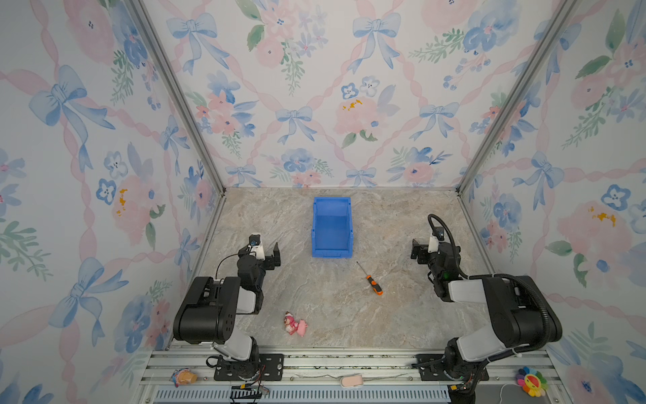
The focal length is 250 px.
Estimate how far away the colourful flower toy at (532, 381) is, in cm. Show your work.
Actual span ≈ 7.1 cm
Edge pixels: (524, 390), (540, 372)
Span in the image = √((540 − 524)² + (390 − 372)²) = 24 px
Distance = focal length × actual span ÷ span in the image = 250 × 7.1 ÷ 24 = 74.0 cm
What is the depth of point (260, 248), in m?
0.82
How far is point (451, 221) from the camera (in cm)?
110.4
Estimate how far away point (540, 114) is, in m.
0.80
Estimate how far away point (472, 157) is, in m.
1.12
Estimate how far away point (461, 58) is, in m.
0.82
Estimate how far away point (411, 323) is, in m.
0.84
